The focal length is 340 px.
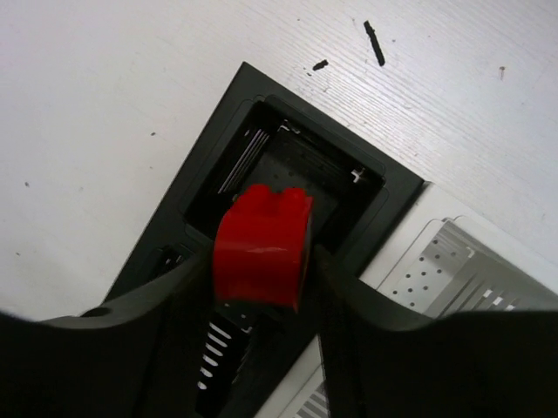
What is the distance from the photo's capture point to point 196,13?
29.2cm

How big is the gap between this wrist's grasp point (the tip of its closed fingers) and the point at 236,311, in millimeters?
164

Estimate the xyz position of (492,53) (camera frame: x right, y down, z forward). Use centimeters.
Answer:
(17.0, -12.9, 27.0)

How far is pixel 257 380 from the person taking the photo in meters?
0.188

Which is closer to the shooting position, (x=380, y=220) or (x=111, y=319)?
(x=111, y=319)

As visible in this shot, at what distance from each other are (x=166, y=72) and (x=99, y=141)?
0.090 m

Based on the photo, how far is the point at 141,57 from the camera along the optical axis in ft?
0.991

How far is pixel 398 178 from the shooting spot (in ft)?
0.544

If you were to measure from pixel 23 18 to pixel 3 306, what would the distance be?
284 mm

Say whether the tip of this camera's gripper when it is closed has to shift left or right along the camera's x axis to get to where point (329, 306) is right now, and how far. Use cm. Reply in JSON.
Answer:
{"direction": "right", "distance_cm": 2.1}

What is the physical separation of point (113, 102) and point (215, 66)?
0.331 ft

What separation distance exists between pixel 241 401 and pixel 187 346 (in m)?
0.113

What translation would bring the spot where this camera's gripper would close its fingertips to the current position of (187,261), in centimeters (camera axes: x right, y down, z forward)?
(-2.6, 0.0, -2.9)

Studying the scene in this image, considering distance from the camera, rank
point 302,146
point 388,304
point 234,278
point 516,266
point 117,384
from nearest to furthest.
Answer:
point 117,384, point 388,304, point 234,278, point 516,266, point 302,146

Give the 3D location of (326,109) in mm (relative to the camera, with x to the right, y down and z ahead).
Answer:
(40, -89, 290)

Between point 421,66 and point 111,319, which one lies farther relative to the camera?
point 421,66

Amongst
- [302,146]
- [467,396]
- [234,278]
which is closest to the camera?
[467,396]

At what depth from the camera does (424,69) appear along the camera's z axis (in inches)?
10.92

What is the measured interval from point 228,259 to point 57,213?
298 mm

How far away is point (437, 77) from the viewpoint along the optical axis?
0.277 meters

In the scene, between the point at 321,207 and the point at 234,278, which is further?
the point at 321,207

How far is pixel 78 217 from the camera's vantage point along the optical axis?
330 mm

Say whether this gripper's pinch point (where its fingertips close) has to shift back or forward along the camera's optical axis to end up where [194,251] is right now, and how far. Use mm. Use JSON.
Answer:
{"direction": "forward", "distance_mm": 32}

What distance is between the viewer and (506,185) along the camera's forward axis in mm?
282

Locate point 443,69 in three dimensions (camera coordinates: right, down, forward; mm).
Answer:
(134, -118, 276)

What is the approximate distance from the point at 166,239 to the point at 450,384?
0.541ft

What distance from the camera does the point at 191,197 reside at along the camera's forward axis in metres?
0.178
